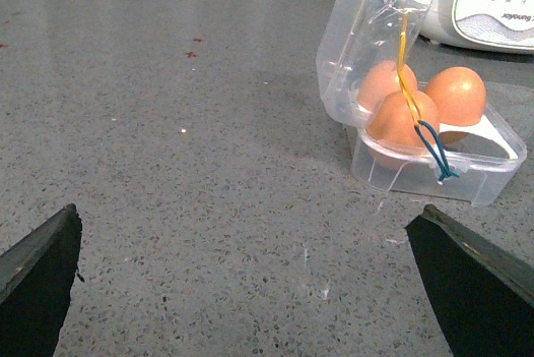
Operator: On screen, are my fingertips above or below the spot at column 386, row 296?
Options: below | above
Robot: above
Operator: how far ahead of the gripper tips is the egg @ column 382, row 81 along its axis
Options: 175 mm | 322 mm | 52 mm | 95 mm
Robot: 175 mm
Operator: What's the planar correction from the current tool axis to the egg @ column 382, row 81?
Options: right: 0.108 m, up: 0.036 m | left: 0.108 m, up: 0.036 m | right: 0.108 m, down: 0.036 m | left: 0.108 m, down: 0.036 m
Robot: right: 0.108 m, down: 0.036 m
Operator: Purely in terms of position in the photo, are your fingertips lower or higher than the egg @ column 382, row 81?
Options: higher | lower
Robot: lower
